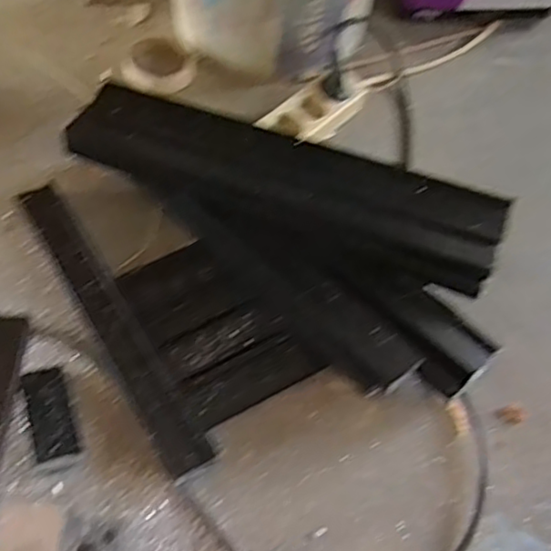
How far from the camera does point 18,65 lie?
875 millimetres

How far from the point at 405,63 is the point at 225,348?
499 mm

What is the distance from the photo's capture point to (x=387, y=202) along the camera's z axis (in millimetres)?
683

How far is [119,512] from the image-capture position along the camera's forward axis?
0.563 m

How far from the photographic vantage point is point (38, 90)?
2.778ft

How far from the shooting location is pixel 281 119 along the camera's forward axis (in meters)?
0.802

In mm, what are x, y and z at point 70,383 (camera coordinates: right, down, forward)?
(-193, 102, 628)

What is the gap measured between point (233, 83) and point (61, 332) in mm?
422

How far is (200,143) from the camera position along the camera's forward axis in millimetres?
695

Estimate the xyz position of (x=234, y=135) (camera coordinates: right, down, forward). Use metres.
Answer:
(-0.043, -0.144, 0.701)

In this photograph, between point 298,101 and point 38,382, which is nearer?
point 38,382

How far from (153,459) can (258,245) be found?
0.230 metres

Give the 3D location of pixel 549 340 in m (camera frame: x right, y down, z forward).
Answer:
(0.271, 0.064, 0.695)

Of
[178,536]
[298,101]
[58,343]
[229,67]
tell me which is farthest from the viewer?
[229,67]

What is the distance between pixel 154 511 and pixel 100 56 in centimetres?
58.7

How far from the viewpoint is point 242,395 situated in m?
0.627

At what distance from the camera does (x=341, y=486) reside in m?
0.602

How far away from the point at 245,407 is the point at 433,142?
44.8 cm

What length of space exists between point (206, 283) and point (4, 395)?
23.5cm

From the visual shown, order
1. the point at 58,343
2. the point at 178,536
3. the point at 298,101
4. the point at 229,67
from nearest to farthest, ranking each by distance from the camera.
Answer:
the point at 178,536, the point at 58,343, the point at 298,101, the point at 229,67

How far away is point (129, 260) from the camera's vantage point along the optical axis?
704 mm

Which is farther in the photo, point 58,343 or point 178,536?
point 58,343

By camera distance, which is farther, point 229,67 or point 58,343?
point 229,67
